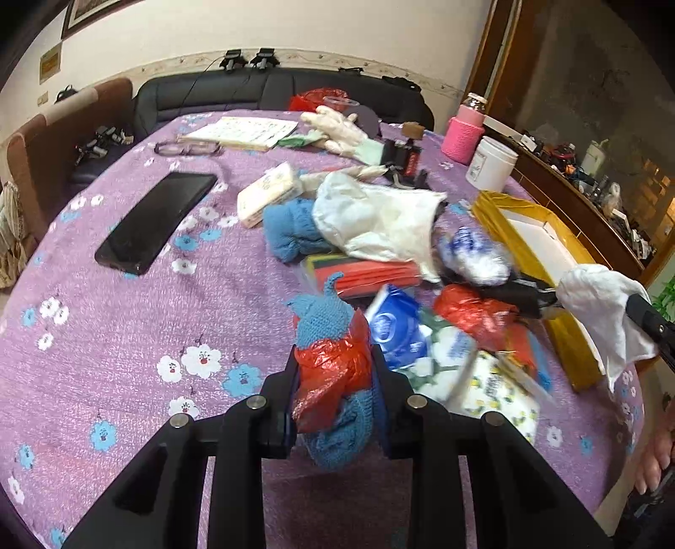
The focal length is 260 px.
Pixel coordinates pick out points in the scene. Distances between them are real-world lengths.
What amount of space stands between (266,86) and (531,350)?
1.554 m

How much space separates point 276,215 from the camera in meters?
0.198

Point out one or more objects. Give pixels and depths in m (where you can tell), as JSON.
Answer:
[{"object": "white cloth", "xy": [603, 312]}, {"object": "red plastic bag", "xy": [333, 367], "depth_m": 0.089}, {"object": "yellow tray", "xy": [506, 210]}]

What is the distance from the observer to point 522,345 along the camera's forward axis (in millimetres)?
156

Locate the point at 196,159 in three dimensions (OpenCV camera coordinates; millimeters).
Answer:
(-214, -190, 321)

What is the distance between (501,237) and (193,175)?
41.5 cm

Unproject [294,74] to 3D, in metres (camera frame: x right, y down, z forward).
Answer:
(-0.241, -1.198, 1.105)

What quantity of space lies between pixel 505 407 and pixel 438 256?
137 millimetres

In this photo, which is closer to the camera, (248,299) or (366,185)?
(248,299)

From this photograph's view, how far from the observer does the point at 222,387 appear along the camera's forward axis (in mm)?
140

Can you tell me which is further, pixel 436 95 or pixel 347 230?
pixel 436 95

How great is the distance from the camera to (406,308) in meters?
0.162

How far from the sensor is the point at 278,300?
0.191 m

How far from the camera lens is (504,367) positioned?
150mm

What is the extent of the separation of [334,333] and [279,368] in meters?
0.077

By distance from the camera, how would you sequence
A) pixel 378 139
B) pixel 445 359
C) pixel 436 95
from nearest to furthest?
1. pixel 445 359
2. pixel 378 139
3. pixel 436 95

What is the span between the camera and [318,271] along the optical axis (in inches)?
7.21

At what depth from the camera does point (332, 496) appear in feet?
0.354
